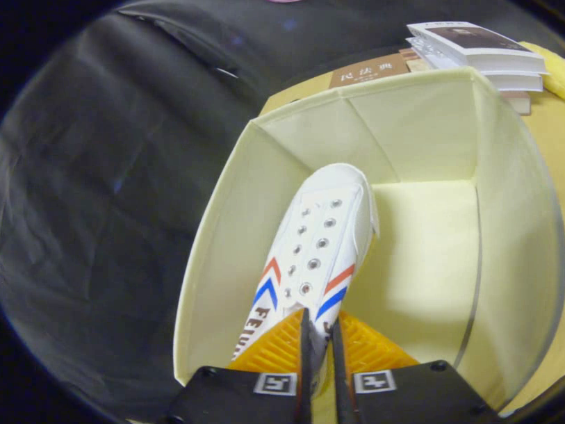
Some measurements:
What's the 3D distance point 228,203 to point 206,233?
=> The distance is about 3.6 cm.
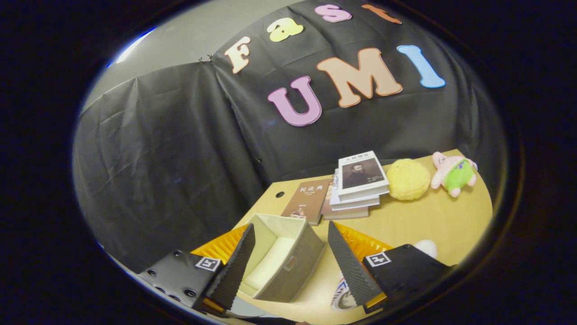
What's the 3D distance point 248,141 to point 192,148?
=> The distance is about 41.5 cm.
